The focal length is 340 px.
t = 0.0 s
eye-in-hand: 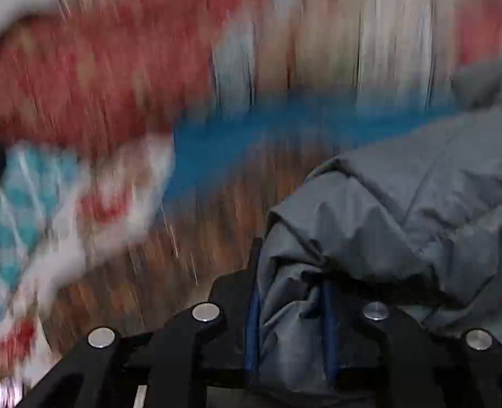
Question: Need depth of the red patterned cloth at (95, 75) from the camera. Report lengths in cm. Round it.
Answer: 69 cm.

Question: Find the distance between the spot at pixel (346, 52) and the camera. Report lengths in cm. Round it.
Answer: 54 cm.

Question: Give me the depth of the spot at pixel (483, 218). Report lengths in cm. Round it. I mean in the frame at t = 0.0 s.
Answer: 9 cm.

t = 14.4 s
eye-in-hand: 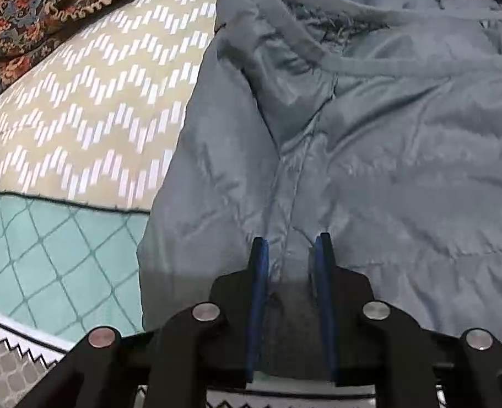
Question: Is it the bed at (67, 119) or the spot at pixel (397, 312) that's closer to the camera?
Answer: The spot at pixel (397, 312).

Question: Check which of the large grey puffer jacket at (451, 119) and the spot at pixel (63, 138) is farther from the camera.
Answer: The spot at pixel (63, 138).

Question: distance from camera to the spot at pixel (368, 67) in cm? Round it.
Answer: 16 cm.

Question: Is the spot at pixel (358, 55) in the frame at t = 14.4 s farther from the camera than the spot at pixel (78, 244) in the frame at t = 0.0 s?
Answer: No.

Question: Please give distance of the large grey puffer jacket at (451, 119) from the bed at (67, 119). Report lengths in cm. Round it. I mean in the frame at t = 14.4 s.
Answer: 24 cm.

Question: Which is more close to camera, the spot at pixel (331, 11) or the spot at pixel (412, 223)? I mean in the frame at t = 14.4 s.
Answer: The spot at pixel (412, 223).

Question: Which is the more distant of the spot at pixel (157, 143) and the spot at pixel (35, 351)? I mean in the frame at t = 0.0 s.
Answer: The spot at pixel (157, 143).

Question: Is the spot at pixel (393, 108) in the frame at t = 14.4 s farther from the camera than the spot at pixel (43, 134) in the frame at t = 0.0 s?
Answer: No.

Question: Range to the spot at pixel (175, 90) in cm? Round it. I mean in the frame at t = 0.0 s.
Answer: 63 cm.

